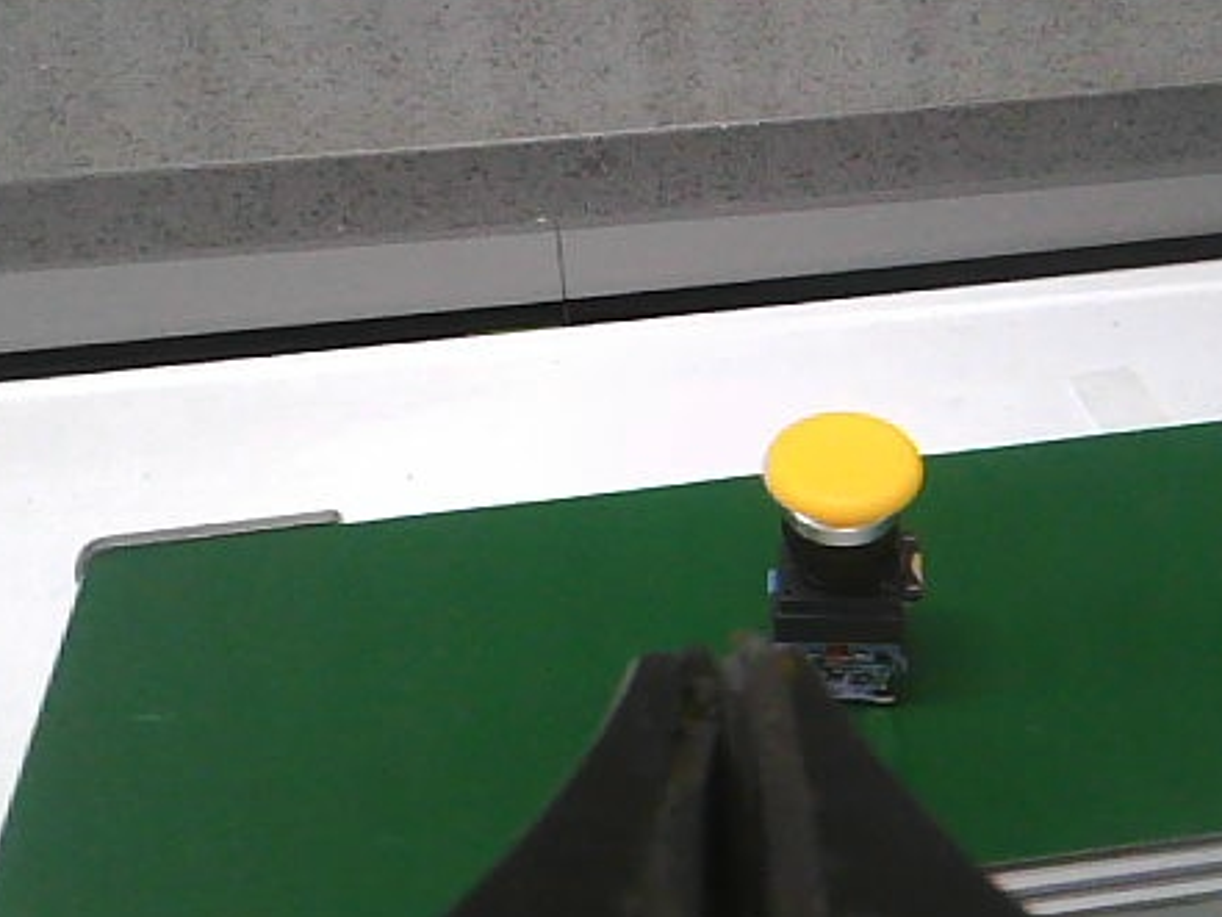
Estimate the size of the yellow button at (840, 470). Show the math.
True size ≈ 3.7 cm
Edge pixels: (766, 470), (921, 470)
Size in pixels = 921 - 766 = 155 px
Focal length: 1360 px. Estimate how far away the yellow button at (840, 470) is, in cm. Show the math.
Distance = focal length × true size / size in pixels = 1360 × 3.7 / 155 = 32.5 cm
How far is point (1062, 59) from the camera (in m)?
0.610
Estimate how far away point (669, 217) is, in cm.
59.7
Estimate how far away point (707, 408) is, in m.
0.576
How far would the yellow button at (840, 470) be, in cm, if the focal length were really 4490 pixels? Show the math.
Distance = focal length × true size / size in pixels = 4490 × 3.7 / 155 = 107.2 cm
